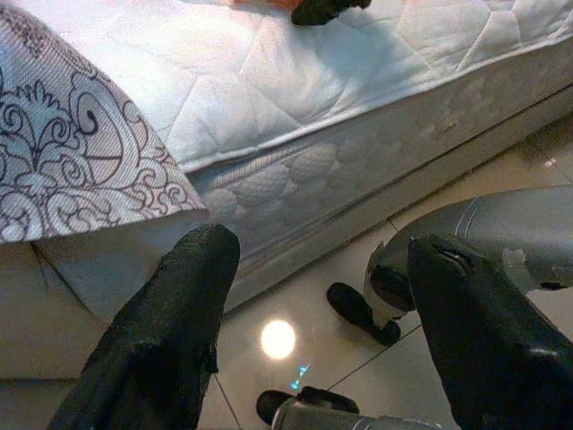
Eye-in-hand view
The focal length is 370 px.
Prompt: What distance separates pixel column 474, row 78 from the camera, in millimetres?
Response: 482

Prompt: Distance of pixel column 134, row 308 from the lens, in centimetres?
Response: 6.5

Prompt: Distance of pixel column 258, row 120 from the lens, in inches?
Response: 13.7

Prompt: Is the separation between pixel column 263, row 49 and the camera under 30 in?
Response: yep

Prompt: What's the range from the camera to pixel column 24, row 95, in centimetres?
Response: 18.5

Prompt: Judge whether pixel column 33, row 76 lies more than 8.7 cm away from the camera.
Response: yep

